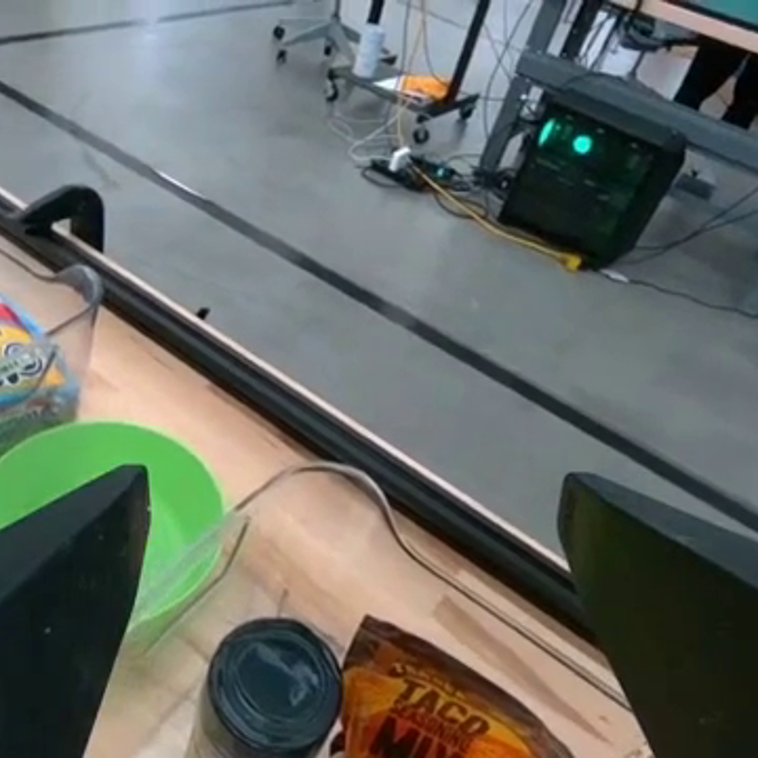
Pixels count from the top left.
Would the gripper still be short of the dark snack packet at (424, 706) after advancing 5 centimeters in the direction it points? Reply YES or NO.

YES

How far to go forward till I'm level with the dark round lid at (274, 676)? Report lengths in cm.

7.7 centimeters

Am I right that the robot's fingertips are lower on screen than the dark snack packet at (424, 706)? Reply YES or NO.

NO

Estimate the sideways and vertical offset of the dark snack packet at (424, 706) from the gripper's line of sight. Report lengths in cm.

3.7 centimeters to the right / 14.6 centimeters down

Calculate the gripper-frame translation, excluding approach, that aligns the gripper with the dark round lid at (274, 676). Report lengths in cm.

1.7 centimeters to the left / 11.2 centimeters down

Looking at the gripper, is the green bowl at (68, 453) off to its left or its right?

left

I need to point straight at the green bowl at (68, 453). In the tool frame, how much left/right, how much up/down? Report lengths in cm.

13.2 centimeters to the left / 10.9 centimeters down

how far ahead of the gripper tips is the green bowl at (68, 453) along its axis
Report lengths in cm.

23.1 centimeters

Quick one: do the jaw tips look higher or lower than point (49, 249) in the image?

lower

